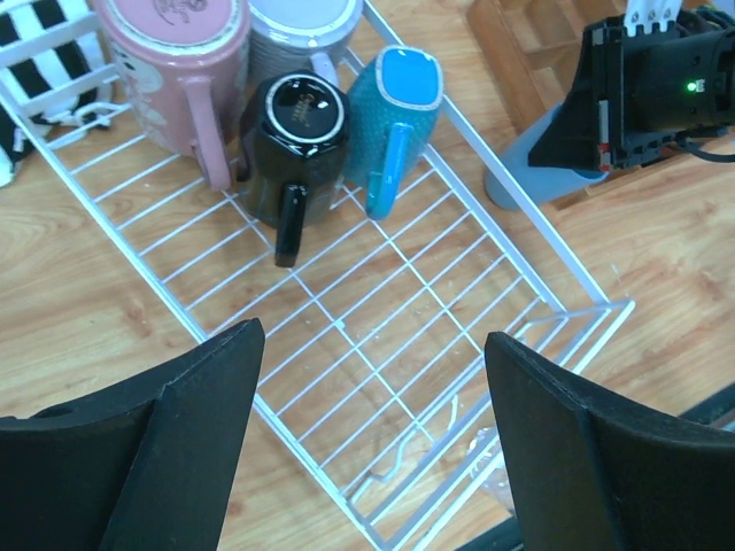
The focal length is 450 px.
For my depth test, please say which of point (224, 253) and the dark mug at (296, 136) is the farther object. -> point (224, 253)
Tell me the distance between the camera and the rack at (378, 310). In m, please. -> 0.425
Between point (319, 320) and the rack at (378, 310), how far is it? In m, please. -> 0.057
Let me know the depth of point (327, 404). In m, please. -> 0.393
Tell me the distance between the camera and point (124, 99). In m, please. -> 0.392
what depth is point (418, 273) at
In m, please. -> 0.443
